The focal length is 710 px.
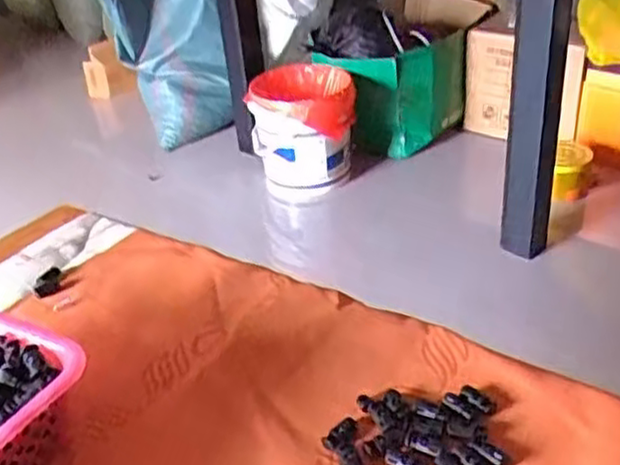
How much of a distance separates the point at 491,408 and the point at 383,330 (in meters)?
0.12

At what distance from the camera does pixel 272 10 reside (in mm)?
1954

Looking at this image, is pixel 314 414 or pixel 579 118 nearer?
pixel 314 414

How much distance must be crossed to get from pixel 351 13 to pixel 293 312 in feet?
4.31

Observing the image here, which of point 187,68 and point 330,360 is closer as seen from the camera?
point 330,360

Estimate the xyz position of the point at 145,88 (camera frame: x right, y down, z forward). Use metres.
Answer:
(-0.475, -0.416, 2.058)

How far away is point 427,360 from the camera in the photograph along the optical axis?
1.857 feet

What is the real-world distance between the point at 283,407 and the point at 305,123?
1.18 metres

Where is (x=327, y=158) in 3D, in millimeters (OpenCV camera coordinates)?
(42, -181, 1736)

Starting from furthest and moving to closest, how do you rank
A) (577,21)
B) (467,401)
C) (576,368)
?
(576,368)
(577,21)
(467,401)

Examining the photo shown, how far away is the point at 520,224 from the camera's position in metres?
1.49

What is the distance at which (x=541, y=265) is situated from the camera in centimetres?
209.1

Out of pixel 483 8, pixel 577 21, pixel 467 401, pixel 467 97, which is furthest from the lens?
pixel 483 8

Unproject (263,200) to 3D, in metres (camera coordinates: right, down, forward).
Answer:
(-0.121, -0.084, 1.866)

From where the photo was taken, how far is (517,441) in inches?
19.38

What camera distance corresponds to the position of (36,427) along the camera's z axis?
0.48 meters

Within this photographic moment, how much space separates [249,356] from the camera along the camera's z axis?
1.911 ft

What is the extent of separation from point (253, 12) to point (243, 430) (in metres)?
1.48

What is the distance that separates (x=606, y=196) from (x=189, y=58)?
118.3cm

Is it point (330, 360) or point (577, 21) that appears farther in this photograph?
point (577, 21)

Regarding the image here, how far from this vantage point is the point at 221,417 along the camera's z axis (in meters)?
0.53

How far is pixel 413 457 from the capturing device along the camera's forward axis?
1.577ft

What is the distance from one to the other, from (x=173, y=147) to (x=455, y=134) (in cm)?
79.6
